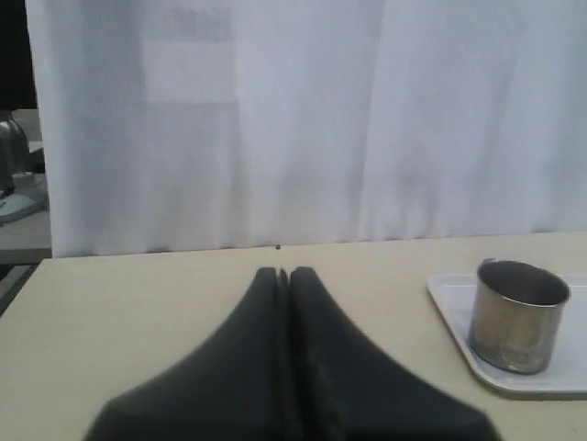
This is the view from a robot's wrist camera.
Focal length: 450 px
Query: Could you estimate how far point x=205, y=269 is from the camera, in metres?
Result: 0.605 metres
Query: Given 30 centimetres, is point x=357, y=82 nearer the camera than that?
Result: no
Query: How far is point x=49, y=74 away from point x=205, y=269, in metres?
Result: 0.299 metres
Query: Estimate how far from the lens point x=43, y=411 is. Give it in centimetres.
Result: 38.6 centimetres
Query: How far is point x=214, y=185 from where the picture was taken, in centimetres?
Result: 61.1 centimetres
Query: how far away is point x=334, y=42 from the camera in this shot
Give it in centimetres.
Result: 56.1 centimetres
